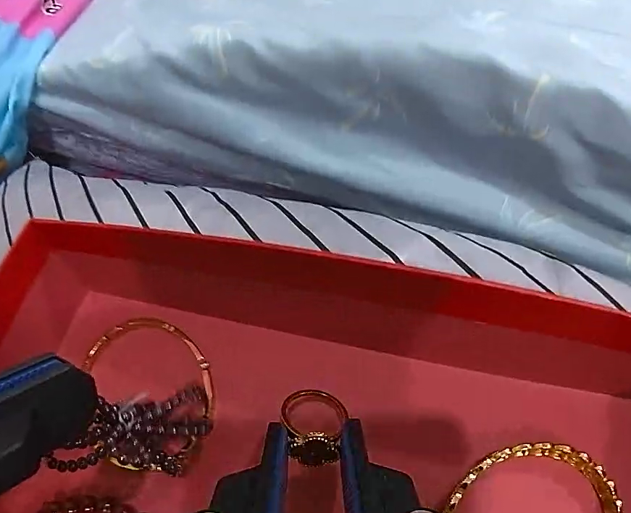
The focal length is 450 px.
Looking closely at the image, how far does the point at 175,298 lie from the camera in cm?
15.9

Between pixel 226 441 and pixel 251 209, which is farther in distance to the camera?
pixel 251 209

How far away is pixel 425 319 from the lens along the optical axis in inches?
4.80

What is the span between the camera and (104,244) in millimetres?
143

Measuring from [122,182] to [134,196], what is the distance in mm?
26

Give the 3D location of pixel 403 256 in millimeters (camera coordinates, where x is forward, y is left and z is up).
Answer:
(169, -33, 1)

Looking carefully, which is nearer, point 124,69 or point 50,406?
point 50,406

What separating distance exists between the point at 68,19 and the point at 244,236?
0.318 m

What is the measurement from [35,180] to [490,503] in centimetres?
30.3

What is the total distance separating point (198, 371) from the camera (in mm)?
151

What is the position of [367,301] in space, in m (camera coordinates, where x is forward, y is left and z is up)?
(0.124, -0.015, -0.013)

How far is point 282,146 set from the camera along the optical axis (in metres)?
0.269

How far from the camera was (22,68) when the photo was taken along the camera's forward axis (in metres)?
0.283

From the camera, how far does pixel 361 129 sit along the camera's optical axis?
247mm

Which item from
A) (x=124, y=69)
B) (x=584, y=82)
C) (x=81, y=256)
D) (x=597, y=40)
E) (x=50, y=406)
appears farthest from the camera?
(x=124, y=69)

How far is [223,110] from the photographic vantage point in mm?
265

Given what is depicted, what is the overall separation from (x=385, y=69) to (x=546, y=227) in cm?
12.7

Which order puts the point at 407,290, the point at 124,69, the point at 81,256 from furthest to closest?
1. the point at 124,69
2. the point at 81,256
3. the point at 407,290

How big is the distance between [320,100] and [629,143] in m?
0.166

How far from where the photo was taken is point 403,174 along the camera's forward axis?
254 mm

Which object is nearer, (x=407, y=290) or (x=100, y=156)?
(x=407, y=290)

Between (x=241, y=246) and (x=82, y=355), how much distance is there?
93 millimetres

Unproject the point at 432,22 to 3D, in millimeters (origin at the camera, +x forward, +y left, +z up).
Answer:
(220, -63, 133)
